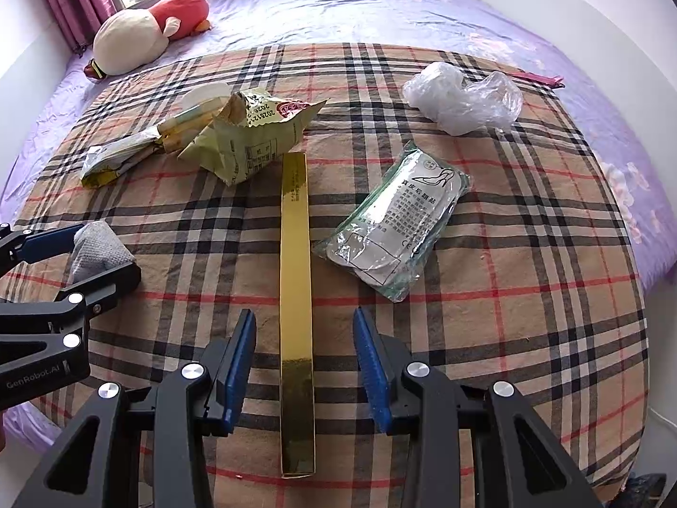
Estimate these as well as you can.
To put the crumpled plastic bag @ (x=462, y=99) where the long yellow box @ (x=296, y=289) is, should it go right or left in the photo?
=> left
With respect to the picture, does the long yellow box @ (x=296, y=289) head down or up to reach the crumpled plastic bag @ (x=462, y=99)?
=> up
